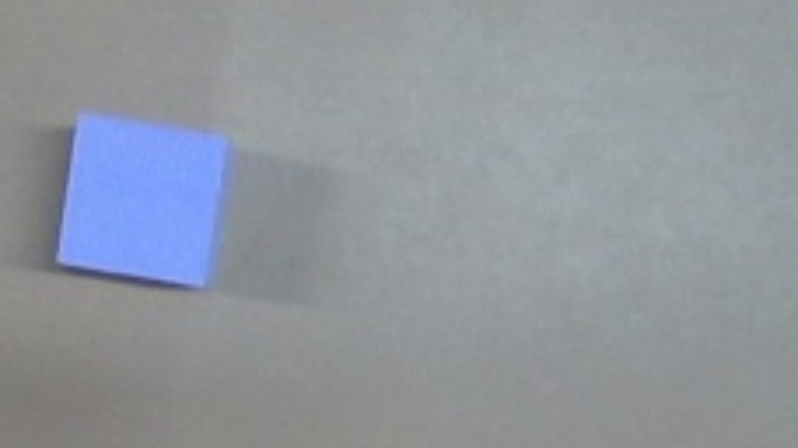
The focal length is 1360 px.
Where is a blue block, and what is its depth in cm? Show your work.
Position in the image: (145, 194)
Opposite edges: (68, 188), (217, 212)
Size in the image = sqrt((217 - 68)**2 + (212 - 188)**2) = 151 px
True size ~ 5.9 cm
Depth = focal length * true size / size in the image = 1360 * 5.9 / 151 = 53.1 cm
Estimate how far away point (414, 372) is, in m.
0.601
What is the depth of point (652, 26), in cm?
58.1
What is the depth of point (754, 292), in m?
0.593
